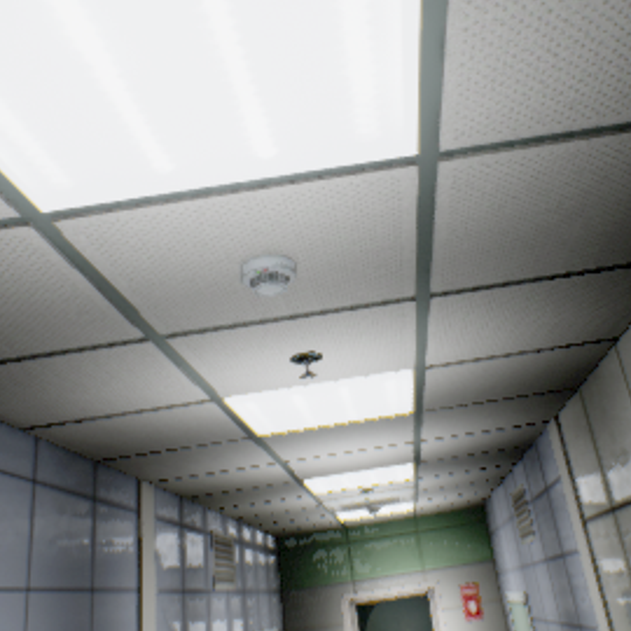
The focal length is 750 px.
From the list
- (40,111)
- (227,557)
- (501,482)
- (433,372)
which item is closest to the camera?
(40,111)

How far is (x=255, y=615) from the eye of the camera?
30.3 ft

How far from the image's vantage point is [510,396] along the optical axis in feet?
15.0

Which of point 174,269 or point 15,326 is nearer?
point 174,269

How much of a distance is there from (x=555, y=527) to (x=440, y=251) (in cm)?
450

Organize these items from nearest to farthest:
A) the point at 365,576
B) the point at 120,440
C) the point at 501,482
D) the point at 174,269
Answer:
the point at 174,269 < the point at 120,440 < the point at 501,482 < the point at 365,576

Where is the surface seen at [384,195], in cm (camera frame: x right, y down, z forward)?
(19, -33, 199)

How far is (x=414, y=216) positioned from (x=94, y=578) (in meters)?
3.46

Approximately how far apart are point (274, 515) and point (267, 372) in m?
5.64

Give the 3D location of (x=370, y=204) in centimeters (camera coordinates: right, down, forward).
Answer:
(15, -31, 203)

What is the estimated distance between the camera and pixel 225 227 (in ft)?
6.79

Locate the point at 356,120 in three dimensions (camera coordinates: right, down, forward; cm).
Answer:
(9, -45, 164)

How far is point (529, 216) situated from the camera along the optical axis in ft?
7.29

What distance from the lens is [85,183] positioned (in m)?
1.77

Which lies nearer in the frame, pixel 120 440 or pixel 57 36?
pixel 57 36

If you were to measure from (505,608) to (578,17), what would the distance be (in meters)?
10.4

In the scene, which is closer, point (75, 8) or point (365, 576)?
point (75, 8)

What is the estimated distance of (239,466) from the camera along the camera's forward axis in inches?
220

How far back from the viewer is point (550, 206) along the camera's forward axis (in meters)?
2.18

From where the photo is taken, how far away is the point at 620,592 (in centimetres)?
462

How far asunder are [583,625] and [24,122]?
567 cm

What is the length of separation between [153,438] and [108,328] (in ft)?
6.01

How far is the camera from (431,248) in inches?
94.5
